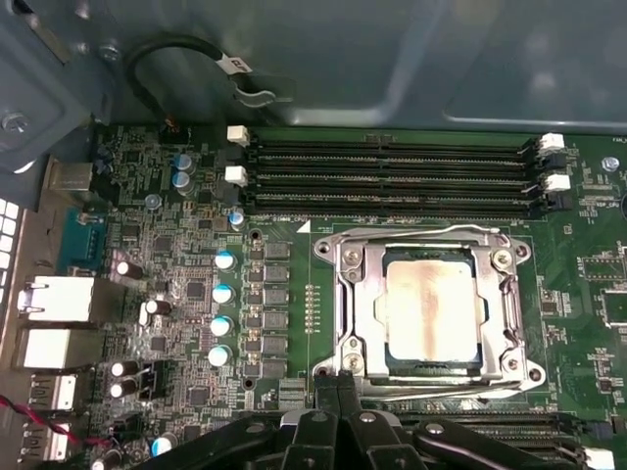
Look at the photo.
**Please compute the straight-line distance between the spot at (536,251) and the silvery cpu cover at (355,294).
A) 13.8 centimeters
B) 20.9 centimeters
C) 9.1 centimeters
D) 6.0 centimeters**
C

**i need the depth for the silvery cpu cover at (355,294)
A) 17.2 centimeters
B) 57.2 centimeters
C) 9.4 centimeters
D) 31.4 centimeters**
A

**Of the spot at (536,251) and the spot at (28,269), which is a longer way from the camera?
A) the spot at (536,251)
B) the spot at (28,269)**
A

